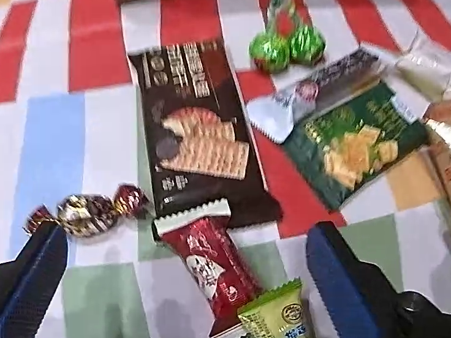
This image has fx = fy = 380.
Operator: Does moving the green candy near (269, 48) a short way to the left in the image take it farther from the small red snack packet near (195, 234)?
Robot: no
Operator: Someone meant to say 'the left one' of the little green packet near (341, 148) and the small red snack packet near (195, 234), as the camera sees them, but said 'the right one' by mistake. Which did they intend, the little green packet near (341, 148) or the small red snack packet near (195, 234)?
Robot: the small red snack packet
Operator: If a detector's box slid from the little green packet near (341, 148) onto the green candy near (269, 48) by mistake, did it slide right or left?
Robot: left
